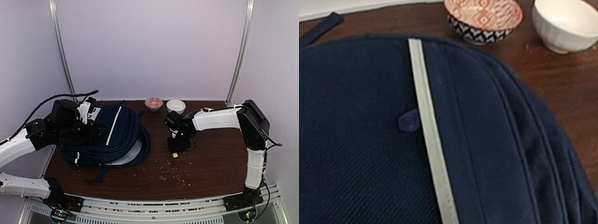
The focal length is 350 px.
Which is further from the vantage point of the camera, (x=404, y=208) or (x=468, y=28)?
(x=468, y=28)

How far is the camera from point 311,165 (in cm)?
19.8

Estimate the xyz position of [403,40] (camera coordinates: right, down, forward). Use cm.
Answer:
(-3.4, -5.4, 26.3)

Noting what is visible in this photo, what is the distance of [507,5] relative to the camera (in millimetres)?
540

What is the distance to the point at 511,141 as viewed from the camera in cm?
23.1

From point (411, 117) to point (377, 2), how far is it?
42.1cm

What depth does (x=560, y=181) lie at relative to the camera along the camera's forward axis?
0.784 ft

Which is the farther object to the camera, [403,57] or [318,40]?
[318,40]

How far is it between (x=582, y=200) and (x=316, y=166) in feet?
0.592

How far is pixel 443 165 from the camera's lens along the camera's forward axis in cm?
21.1

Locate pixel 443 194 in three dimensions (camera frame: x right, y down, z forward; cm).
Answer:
(-0.3, 4.8, 20.2)

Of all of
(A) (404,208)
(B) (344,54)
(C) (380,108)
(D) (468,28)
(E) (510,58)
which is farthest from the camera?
(E) (510,58)

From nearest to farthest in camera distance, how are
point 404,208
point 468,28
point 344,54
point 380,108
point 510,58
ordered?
point 404,208 < point 380,108 < point 344,54 < point 468,28 < point 510,58

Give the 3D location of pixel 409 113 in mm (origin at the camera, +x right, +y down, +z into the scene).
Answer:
(-25, 1, 228)

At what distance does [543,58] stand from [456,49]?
312 mm

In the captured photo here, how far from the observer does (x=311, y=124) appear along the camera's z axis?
0.214 metres

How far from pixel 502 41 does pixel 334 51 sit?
1.161ft

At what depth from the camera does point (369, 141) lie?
0.214 m

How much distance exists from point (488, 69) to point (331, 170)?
13.2cm

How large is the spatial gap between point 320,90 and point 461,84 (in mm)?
97

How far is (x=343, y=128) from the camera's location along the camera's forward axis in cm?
21.6

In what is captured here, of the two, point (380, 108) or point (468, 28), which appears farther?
point (468, 28)

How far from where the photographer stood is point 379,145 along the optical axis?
8.42 inches
